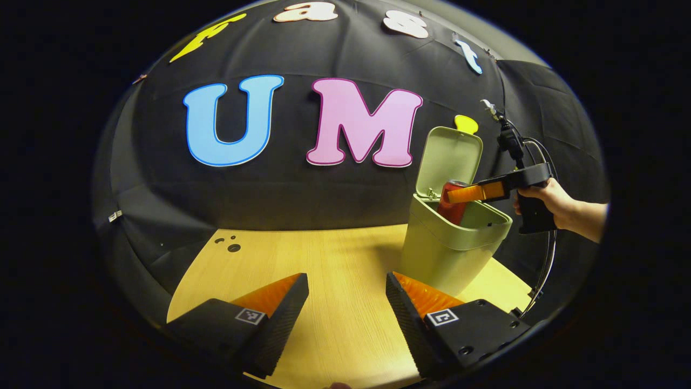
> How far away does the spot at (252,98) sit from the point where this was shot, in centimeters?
around 34.0 cm
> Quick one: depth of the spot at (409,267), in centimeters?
around 40.3 cm
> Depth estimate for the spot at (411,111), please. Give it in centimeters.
around 46.9 cm
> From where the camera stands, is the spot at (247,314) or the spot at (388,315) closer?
the spot at (247,314)
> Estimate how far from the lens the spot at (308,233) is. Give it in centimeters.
around 65.8 cm
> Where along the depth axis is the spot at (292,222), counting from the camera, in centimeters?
around 60.5 cm
